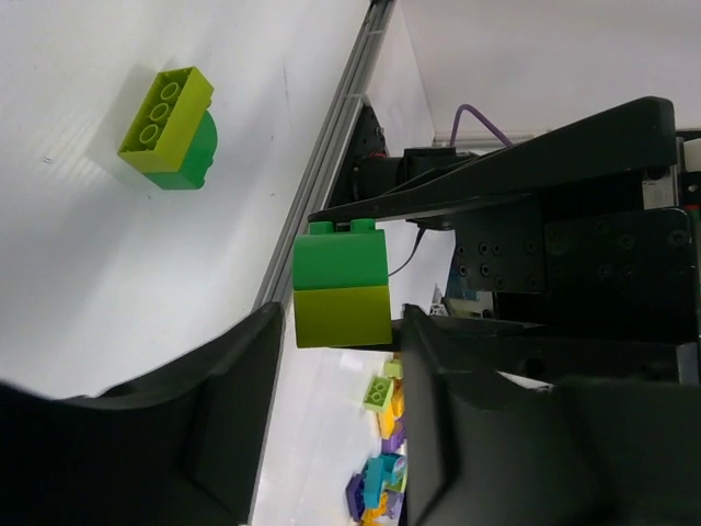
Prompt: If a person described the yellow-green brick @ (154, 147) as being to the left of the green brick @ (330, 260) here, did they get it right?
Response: yes

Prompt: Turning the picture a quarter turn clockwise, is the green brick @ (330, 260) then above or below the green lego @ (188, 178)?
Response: below

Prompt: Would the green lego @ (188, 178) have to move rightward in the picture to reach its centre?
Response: yes

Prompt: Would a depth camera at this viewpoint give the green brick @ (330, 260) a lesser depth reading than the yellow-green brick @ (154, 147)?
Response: yes

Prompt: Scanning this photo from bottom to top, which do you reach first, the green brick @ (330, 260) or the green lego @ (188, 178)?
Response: the green brick

